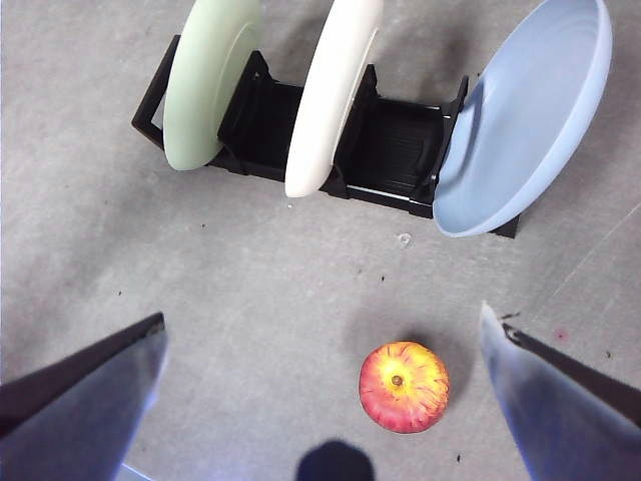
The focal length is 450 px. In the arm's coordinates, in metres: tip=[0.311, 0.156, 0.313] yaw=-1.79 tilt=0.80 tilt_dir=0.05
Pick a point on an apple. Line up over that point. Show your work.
Apple: at (417, 401)
Where the gripper would land: (410, 394)
Offset right in the image ~ 0.027 m
Offset up in the image ~ -0.023 m
Image right, in the arm's axes = (cos(yaw), sin(yaw)) = (cos(-1.79), sin(-1.79)) = (-0.217, -0.976)
Image up, in the arm's axes = (-sin(yaw), cos(yaw)) = (0.976, -0.217)
Move = offset right * image right + offset up * image up = 0.027 * (-0.217, -0.976) + (-0.023) * (0.976, -0.217) = (-0.028, -0.021) m
New position = tip + move = (0.311, 0.156) + (-0.028, -0.021) = (0.283, 0.135) m
Distance to move = sqrt((-0.028)**2 + (-0.021)**2) = 0.035 m
Lined up before the move (within 0.02 m)? 0.035 >= 0.02, so no
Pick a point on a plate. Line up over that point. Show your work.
Plate: at (221, 34)
Where the gripper would land: (410, 394)
Offset right in the image ~ -0.127 m
Offset up in the image ~ 0.276 m
Image right, in the arm's axes = (cos(yaw), sin(yaw)) = (cos(-1.79), sin(-1.79)) = (-0.217, -0.976)
Image up, in the arm's axes = (-sin(yaw), cos(yaw)) = (0.976, -0.217)
Move = offset right * image right + offset up * image up = -0.127 * (-0.217, -0.976) + 0.276 * (0.976, -0.217) = (0.297, 0.064) m
New position = tip + move = (0.311, 0.156) + (0.297, 0.064) = (0.608, 0.220) m
Distance to move = sqrt(0.297**2 + 0.064**2) = 0.304 m
Lined up before the move (within 0.02 m)? 0.304 >= 0.02, so no
